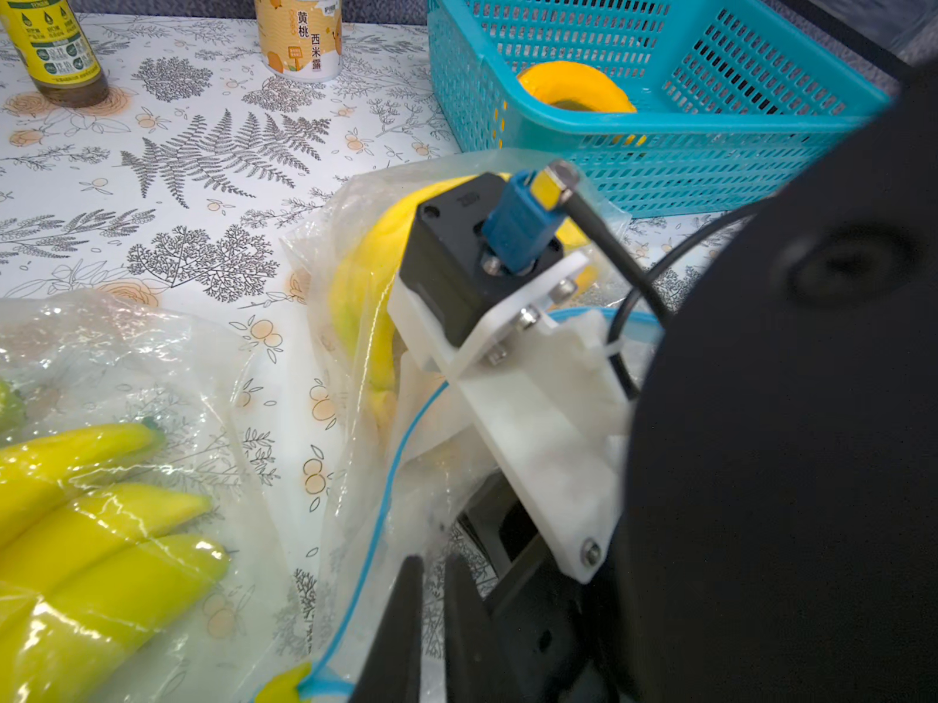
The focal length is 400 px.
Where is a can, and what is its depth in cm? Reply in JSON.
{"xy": [301, 37], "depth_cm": 33.5}
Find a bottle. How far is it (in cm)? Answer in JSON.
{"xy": [54, 54], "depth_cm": 26.6}
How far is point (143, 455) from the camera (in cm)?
16.1
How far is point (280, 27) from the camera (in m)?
0.33
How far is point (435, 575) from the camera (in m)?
0.18
